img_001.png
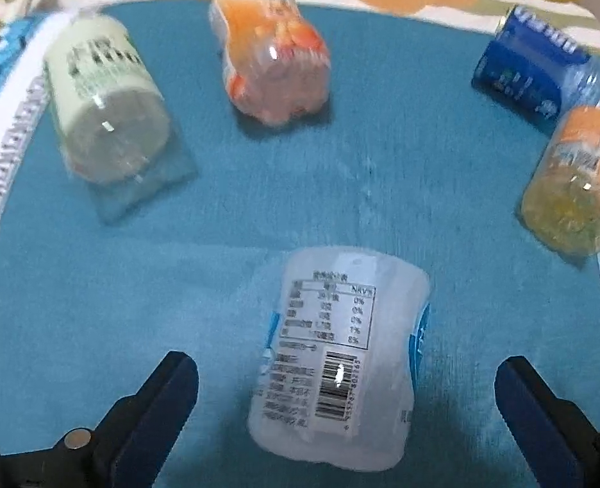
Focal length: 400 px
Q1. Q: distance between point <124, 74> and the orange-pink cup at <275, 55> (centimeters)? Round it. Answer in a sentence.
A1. Measured in 3D, the distance from point <124, 74> to the orange-pink cup at <275, 55> is 8 centimeters.

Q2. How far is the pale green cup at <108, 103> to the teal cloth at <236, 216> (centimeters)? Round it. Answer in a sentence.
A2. The vector from the pale green cup at <108, 103> to the teal cloth at <236, 216> has a length of 9 centimeters.

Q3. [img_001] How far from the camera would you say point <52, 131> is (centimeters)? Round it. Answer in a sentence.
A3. The distance between the lens and point <52, 131> is 22 centimeters.

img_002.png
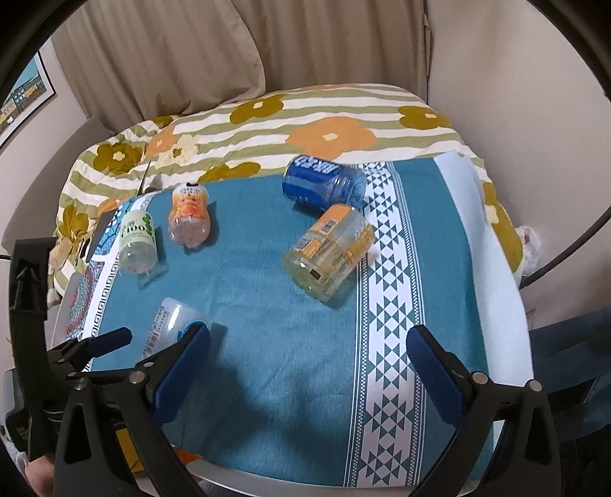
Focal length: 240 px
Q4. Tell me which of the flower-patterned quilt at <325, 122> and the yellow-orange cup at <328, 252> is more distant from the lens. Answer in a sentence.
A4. Given the flower-patterned quilt at <325, 122> and the yellow-orange cup at <328, 252>, the farther one from the lens is the flower-patterned quilt.

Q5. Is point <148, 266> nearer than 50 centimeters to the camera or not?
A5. Yes

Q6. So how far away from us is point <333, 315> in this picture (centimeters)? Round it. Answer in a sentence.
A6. Along the camera's viewing axis, point <333, 315> is 23 centimeters out.

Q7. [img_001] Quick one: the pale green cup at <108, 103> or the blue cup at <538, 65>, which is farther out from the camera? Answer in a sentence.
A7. Between the blue cup at <538, 65> and the pale green cup at <108, 103>, the more distant from the lens is the blue cup.

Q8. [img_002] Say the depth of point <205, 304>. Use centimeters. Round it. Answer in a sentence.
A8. Point <205, 304> is at a depth of 26 centimeters.

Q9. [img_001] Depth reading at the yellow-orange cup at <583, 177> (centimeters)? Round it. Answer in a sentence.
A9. The yellow-orange cup at <583, 177> lies at roughly 16 centimeters from the camera.

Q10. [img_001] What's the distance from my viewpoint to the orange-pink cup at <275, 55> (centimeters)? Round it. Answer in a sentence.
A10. The z-distance from the camera to the orange-pink cup at <275, 55> is 18 centimeters.

